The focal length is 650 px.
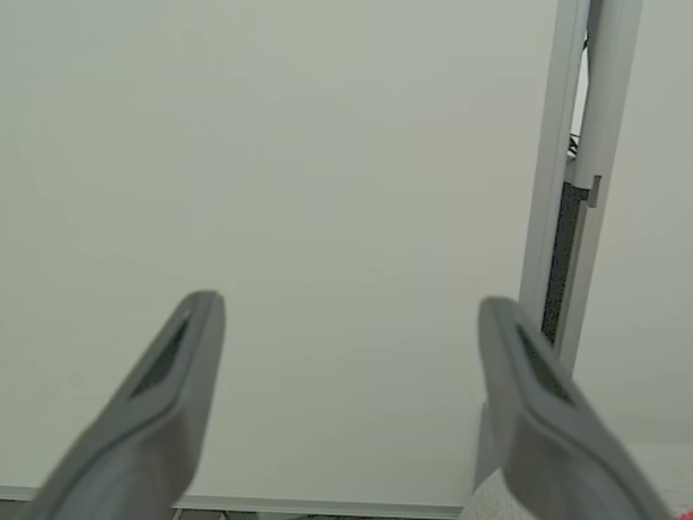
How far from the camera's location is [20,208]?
0.69m

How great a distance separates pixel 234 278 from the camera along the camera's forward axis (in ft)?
2.33

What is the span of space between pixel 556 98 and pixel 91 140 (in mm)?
469

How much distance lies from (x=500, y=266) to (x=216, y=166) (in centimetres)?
31.8

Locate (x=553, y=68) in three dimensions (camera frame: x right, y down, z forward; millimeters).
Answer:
(200, -186, 631)

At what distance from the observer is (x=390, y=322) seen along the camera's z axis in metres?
0.72

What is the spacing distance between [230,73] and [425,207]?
23.6cm

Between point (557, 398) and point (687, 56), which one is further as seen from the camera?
point (687, 56)

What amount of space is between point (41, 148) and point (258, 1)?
0.27m

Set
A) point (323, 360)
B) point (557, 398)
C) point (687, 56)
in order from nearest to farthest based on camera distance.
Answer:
point (557, 398) → point (687, 56) → point (323, 360)

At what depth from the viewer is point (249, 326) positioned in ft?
2.38

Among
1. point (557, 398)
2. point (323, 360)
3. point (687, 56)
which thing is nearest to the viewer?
point (557, 398)

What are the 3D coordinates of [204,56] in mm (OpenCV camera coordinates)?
(-140, -198, 639)

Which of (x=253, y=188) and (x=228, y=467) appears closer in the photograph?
(x=253, y=188)

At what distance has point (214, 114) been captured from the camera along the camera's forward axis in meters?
0.66

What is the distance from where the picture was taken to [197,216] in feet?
2.26

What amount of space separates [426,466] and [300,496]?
161 mm

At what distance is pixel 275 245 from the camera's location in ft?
2.29

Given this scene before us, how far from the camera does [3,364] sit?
75.3cm

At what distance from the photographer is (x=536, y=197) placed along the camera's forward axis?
67.1 cm

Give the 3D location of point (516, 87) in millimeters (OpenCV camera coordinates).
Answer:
(165, -168, 637)

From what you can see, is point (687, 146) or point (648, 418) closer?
point (687, 146)

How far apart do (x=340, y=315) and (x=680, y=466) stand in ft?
1.24
